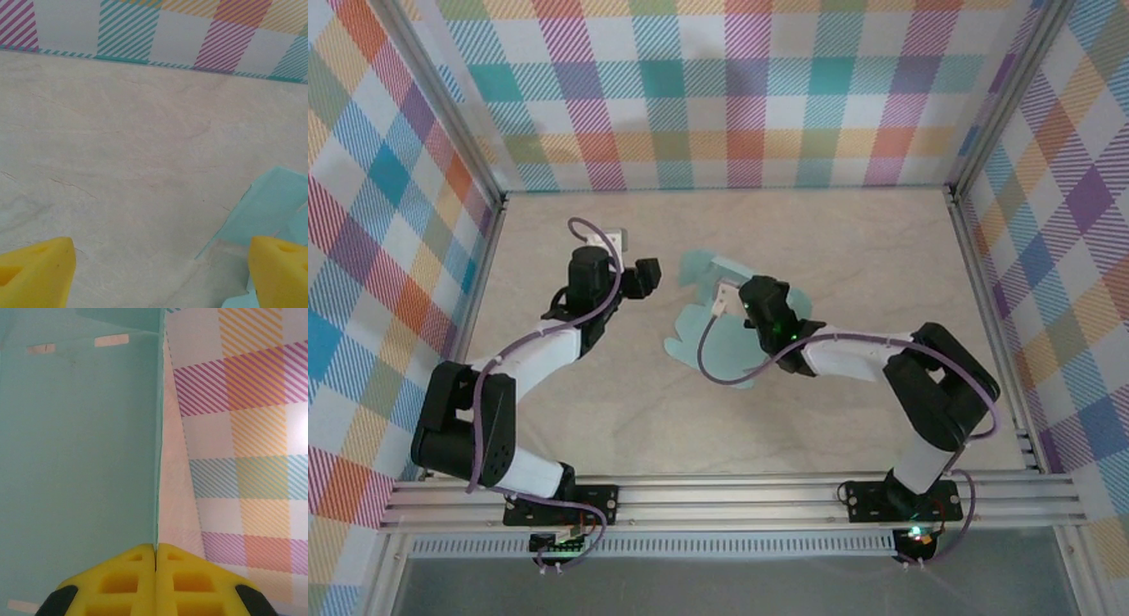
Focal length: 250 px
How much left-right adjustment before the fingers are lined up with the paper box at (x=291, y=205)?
Right by 10.8 cm.
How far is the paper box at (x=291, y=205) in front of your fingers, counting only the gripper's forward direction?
9.8 cm.
